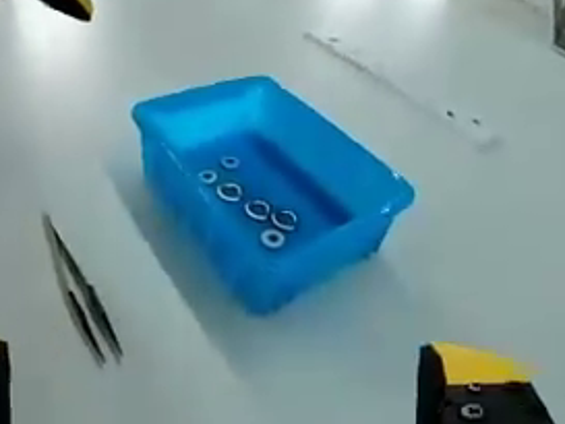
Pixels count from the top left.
Along the viewing direction, how far away is point 143,228 (centimetres)?
About 27.8 cm.
Which is more close to camera, point 375,356 or point 534,71?
Point 375,356, it seems.
How far does point 350,189 lie from the point of view of this shot (centimetres)?
Close to 30.8 cm.
how far point 534,71 from point 145,36
Report lengths in centimetres.
roughly 65.3 cm
Does point 145,36 appear deeper in the image than point 526,319? (yes/no)
yes
If you measured straight from point 143,228 to point 526,319 with a ruler, what would you get (centimetres)?
Just about 27.6 cm.
